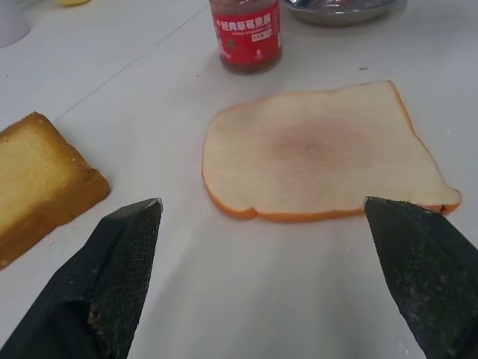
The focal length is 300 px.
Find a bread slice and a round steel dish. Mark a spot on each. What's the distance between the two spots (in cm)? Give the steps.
Bread slice: pixel (289, 157), depth ~ 17.6 cm
Round steel dish: pixel (323, 13), depth ~ 27.0 cm
Offset in the image plane ~ 14.9 cm
Depth offset = 27.0 - 17.6 = 9.4 cm
Total distance = sqrt(offset in the image plane**2 + depth offset**2) = sqrt(14.9**2 + 9.4**2) = 17.6 cm
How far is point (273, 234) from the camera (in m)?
0.156
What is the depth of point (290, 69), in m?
0.255
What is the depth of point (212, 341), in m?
0.129
